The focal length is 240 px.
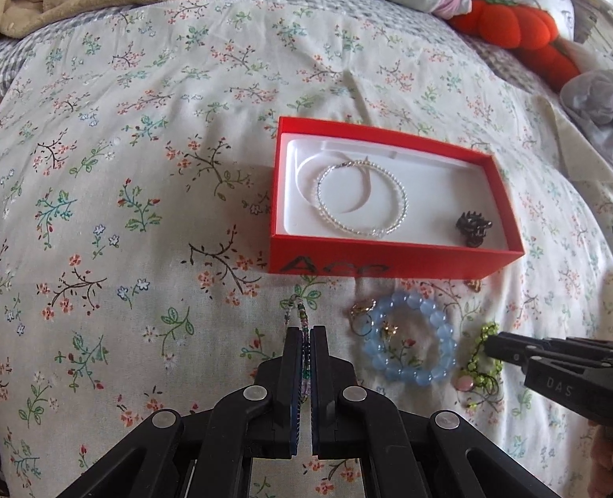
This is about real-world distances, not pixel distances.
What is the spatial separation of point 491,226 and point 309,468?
21.3 cm

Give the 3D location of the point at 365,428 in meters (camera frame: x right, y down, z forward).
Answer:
(0.014, 0.044, 0.060)

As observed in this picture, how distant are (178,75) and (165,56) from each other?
7.5 cm

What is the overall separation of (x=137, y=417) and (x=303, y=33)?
44.7cm

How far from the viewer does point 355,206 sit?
189mm

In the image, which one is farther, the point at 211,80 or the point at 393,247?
the point at 211,80

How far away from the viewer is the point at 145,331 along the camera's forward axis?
0.518 feet

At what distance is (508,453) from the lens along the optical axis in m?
0.150

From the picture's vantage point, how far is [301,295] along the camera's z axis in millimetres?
192

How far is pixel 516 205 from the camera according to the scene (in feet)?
0.866

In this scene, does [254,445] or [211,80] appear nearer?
[254,445]

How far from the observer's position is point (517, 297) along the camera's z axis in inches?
8.48

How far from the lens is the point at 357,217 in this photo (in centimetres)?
18.5

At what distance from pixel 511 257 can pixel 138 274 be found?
0.851 feet

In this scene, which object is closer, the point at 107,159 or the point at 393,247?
the point at 393,247

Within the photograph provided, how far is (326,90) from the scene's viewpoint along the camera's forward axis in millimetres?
302

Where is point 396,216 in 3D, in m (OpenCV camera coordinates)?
(0.061, -0.022, 0.188)

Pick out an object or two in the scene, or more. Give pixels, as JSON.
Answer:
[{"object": "thin multicoloured seed-bead bracelet", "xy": [300, 317]}]
